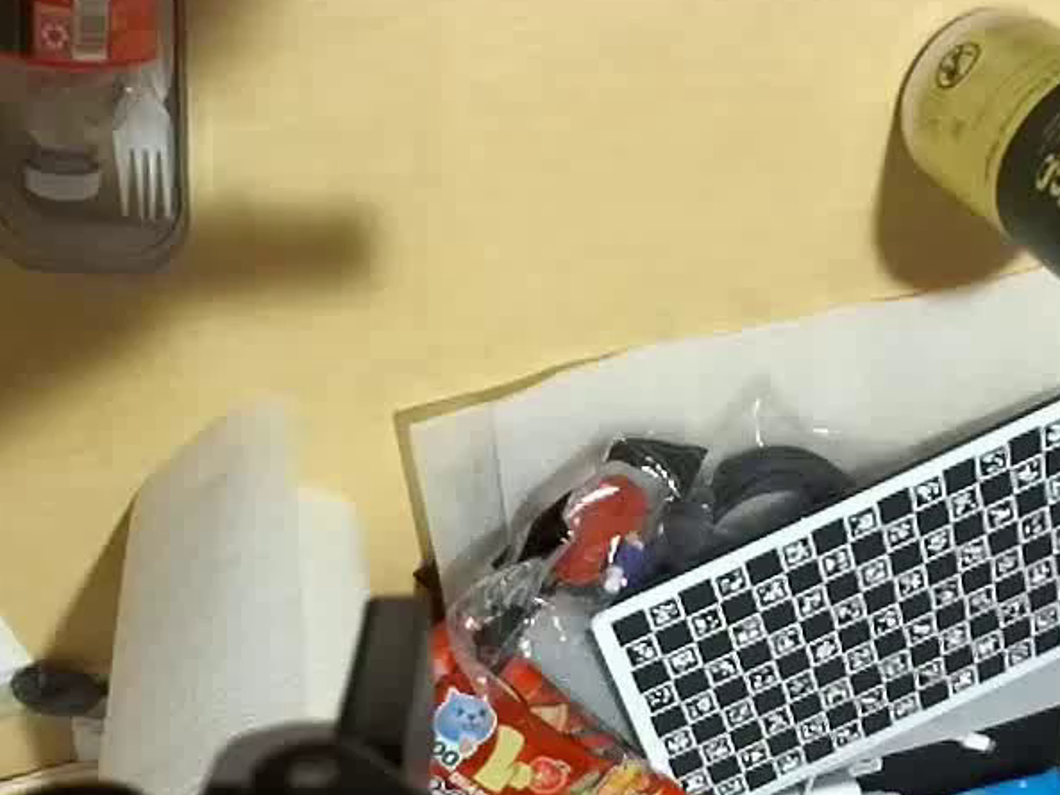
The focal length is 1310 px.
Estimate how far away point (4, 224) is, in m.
0.519
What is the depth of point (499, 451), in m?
0.663
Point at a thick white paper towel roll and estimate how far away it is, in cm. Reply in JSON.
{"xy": [243, 572], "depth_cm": 58.4}
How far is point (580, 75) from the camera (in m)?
0.586
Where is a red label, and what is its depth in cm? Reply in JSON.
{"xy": [92, 27], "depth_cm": 46.8}
